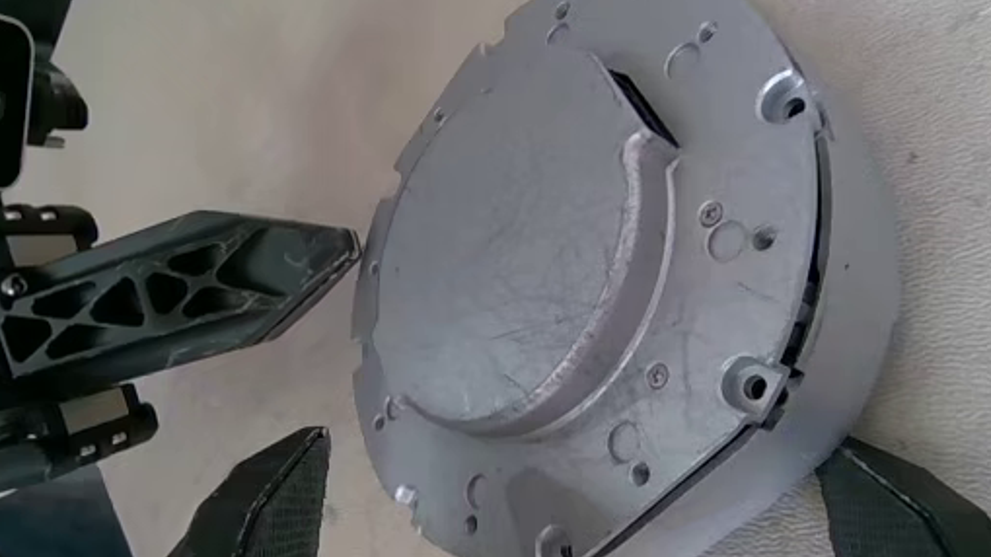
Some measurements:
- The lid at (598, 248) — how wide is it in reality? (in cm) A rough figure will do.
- About 8 centimeters.
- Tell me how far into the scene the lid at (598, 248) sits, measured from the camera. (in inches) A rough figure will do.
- About 4 inches.
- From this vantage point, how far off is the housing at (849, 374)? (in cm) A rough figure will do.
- About 9 centimeters.
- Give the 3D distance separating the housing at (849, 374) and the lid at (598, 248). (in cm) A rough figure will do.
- About 3 centimeters.
